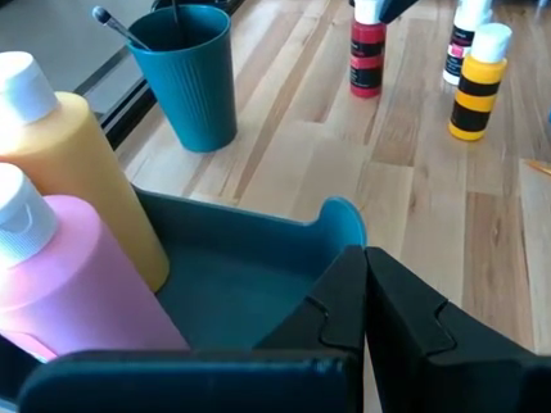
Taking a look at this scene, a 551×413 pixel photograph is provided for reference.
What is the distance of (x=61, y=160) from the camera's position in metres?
0.200

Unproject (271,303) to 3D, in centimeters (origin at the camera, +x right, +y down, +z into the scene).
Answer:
(-0.2, 6.4, 27.8)

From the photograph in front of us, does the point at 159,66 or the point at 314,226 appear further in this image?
the point at 159,66

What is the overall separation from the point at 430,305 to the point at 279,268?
8.72 inches

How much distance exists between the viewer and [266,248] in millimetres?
280

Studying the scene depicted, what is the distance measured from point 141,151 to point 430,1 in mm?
445

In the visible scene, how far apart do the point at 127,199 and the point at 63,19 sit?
3093 mm

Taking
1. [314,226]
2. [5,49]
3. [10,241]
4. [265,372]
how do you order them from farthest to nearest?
[5,49] > [314,226] > [10,241] > [265,372]

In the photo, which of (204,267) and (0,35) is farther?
(0,35)

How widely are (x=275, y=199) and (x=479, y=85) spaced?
19.1 cm

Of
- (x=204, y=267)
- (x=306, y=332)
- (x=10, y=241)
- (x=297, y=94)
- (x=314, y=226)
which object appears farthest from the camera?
(x=297, y=94)

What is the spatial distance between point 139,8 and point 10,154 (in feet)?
9.993

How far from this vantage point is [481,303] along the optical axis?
259mm

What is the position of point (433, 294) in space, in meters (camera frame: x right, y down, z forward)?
(0.029, 0.016, 0.074)

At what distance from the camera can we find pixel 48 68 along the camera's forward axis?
238.1 cm

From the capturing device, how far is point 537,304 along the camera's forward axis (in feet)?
0.828

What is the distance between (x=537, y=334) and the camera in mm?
240

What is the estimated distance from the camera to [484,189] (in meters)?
0.321

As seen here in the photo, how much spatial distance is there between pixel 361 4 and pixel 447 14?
24.1cm

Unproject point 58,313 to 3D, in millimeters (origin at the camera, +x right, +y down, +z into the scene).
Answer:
(-73, 36, 151)

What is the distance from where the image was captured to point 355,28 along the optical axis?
377 mm

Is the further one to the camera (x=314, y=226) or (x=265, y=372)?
(x=314, y=226)

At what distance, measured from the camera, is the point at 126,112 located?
42.3 centimetres
